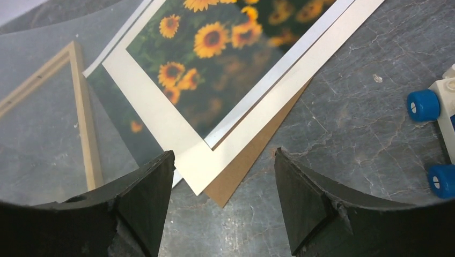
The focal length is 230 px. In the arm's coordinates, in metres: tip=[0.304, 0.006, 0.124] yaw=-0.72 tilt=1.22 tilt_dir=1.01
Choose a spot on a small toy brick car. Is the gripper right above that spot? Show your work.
Small toy brick car: pixel (432, 101)
Where the gripper would land: (266, 173)
Gap right in the image ~ 0.145 m
Gap up in the image ~ 0.047 m
Image right, in the arm's axes = (cos(yaw), sin(yaw)) = (cos(-0.72), sin(-0.72)) = (0.752, -0.659)
Image up, in the arm's axes = (-sin(yaw), cos(yaw)) = (0.659, 0.752)
Move = gap right * image right + gap up * image up = 0.145 * (0.752, -0.659) + 0.047 * (0.659, 0.752) = (0.140, -0.060) m
Target = tip + move = (0.304, 0.006) + (0.140, -0.060) = (0.444, -0.054) m
Distance to move = sqrt(0.140**2 + (-0.060)**2) = 0.152 m
Lined up (within 0.02 m)? 0.152 >= 0.02, so no
